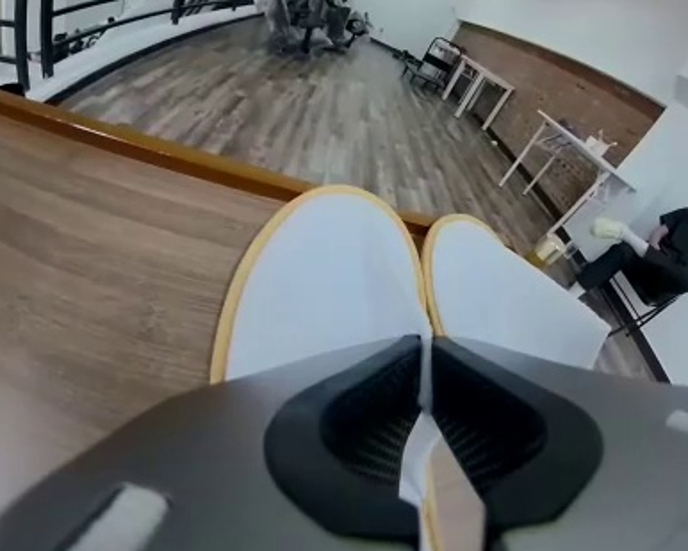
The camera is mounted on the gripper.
Let me know how far beyond the surface at <303, 129> the surface at <574, 202> sits along the viewing direction. Approx. 0.29 metres
Let me know how far beyond the surface at <612, 364> the surface at <517, 57> sits along the viewing direction. Approx. 1.20 metres
Let me know how far beyond the surface at <312, 173> the surface at <562, 205> sits along the viewing direction. Approx. 0.63 metres
What is the distance between the surface at <612, 364> and the surface at <312, 173>, measured point to point? Approx. 2.06 metres
Let me know the depth of the surface at <585, 75>. Approx. 1.44 metres
The surface at <562, 205> from the surface at <303, 129>, distance? Approx. 2.37 metres
